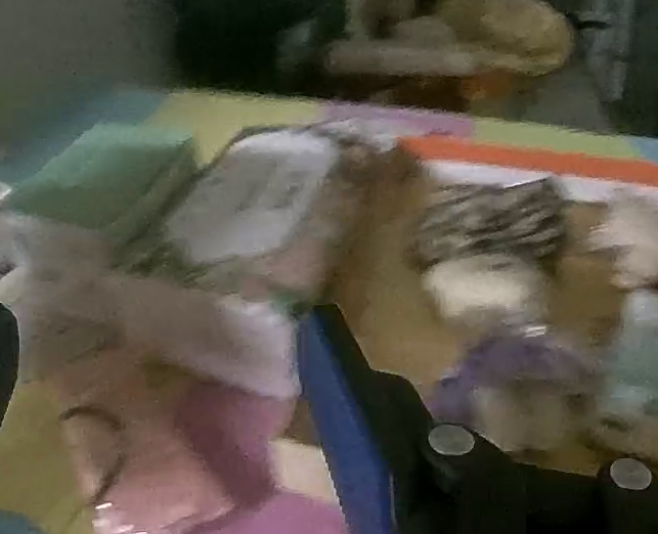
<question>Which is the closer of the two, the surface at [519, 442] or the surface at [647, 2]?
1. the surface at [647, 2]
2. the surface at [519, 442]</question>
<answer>2</answer>
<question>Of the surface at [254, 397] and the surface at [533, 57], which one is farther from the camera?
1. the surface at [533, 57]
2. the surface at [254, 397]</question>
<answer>1</answer>
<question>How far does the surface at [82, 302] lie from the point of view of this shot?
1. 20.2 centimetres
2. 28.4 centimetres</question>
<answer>2</answer>
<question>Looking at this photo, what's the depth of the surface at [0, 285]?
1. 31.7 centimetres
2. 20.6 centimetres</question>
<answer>1</answer>
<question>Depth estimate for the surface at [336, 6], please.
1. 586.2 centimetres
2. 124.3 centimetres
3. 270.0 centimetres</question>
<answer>2</answer>
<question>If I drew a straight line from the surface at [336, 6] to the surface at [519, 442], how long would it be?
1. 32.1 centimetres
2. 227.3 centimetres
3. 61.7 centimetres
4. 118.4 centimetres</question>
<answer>4</answer>
